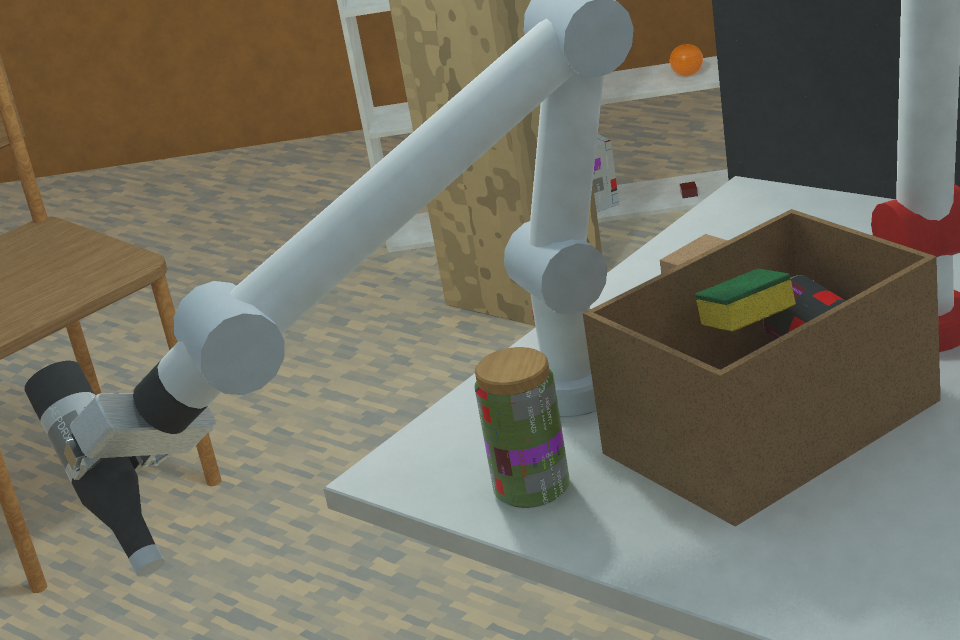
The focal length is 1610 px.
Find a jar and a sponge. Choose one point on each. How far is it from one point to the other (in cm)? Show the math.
Jar: at (521, 427), depth ≈ 159.5 cm
Sponge: at (745, 299), depth ≈ 164.5 cm
Gap across the image ≈ 26.3 cm
Depth gap = 164.5 - 159.5 = 5.0 cm
Straight-line distance = √(gap across the image² + depth gap²) = √(26.3² + 5.0²) = 26.8 cm
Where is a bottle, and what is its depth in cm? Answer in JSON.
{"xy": [105, 479], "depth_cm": 157.0}
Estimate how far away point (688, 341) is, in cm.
173.0
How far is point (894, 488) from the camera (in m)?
1.58
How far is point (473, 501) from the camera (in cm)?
167.2
